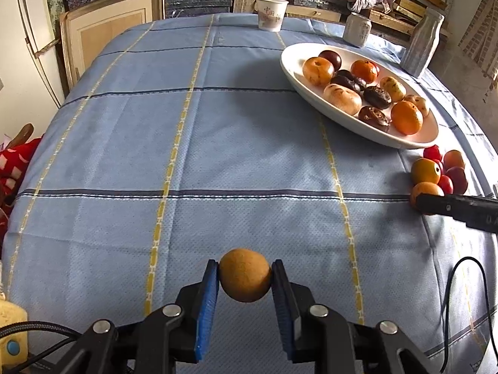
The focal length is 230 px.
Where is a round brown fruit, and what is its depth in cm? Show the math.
Pixel: (245, 281)
Edges: (245, 248), (245, 302)
Apparent span = 302 - 248 = 54 px
True span ≈ 2.7 cm
Distance from the camera = focal length × true span / apparent span = 230 × 2.7 / 54 = 11.5 cm
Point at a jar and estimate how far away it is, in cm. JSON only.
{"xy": [358, 30], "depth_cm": 39.0}
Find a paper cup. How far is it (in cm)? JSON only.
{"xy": [271, 14], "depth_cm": 37.8}
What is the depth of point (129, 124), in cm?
23.0
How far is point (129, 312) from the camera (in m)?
0.141
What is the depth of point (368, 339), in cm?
6.5
